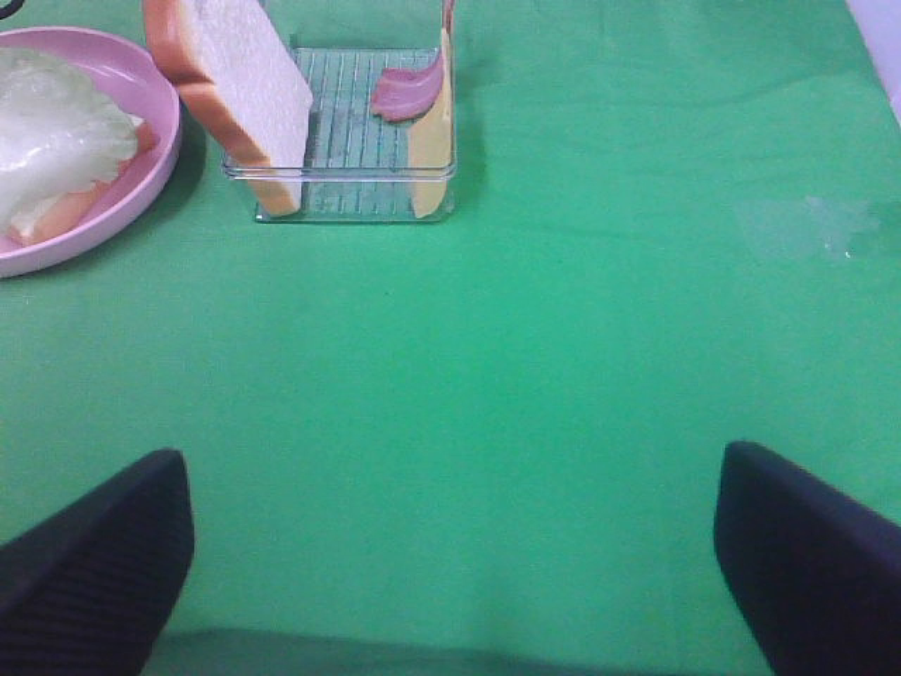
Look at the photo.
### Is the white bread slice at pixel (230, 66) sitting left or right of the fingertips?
left

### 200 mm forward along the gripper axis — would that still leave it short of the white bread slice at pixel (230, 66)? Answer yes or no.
yes

